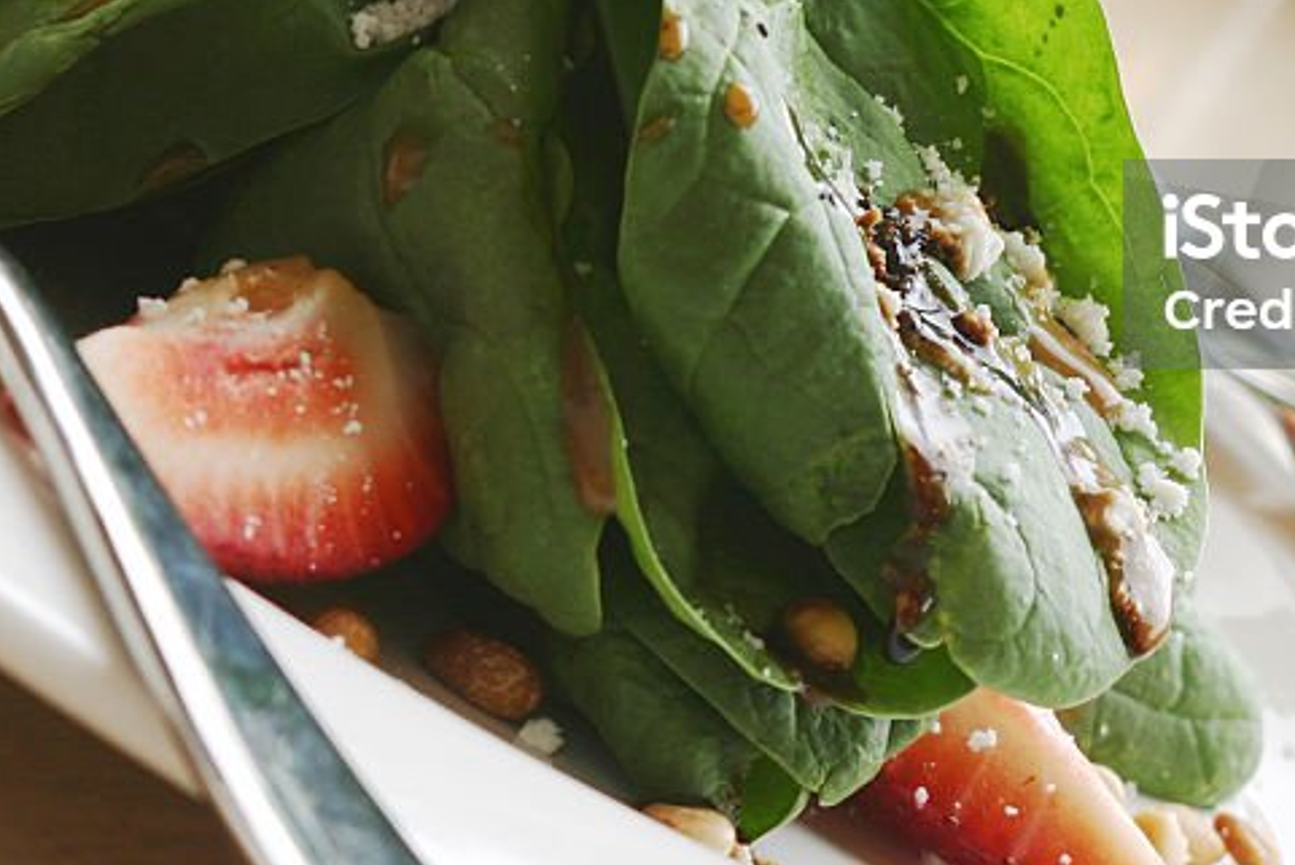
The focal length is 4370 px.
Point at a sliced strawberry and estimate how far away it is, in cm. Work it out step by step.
Position in the image: (284, 419)
Edges: (138, 313), (432, 532)
Apparent size = sqrt((432 - 138)**2 + (532 - 313)**2) = 367 px
Real size ~ 2.8 cm
Distance from the camera = focal length * real size / apparent size = 4370 * 2.8 / 367 = 33.3 cm
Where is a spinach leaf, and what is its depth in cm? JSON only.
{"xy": [830, 313], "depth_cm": 33.4}
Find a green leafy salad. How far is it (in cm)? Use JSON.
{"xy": [599, 47], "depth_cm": 35.6}
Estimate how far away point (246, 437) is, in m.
0.32
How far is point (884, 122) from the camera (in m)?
0.37
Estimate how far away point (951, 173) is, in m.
0.38
